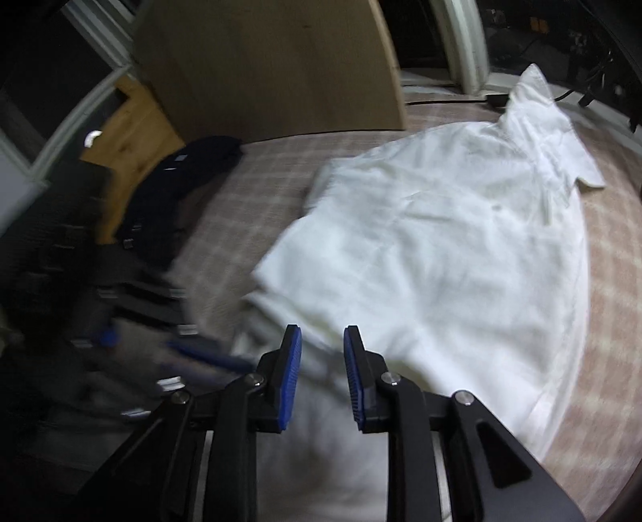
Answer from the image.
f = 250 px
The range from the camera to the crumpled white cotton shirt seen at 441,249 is 15.2 cm.
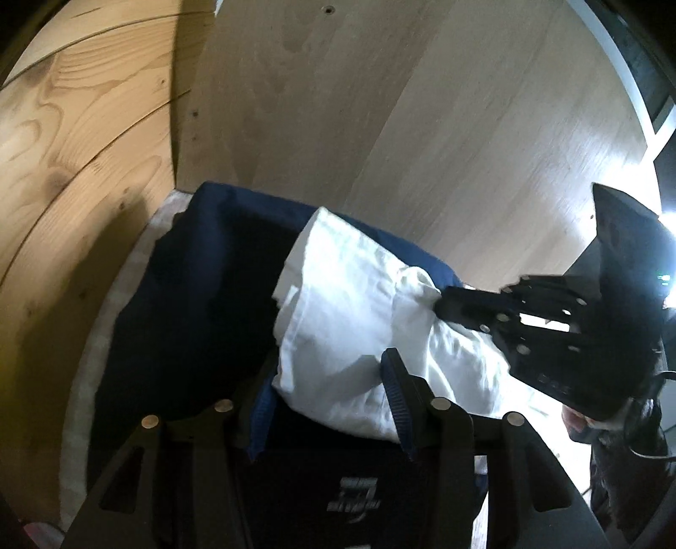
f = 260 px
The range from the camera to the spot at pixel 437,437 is 6.2 cm.
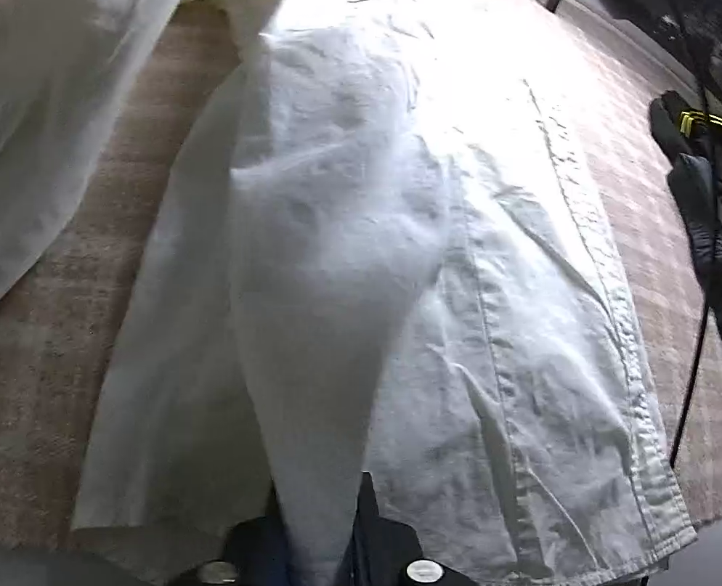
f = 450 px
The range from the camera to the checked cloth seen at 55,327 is 12.9 cm.
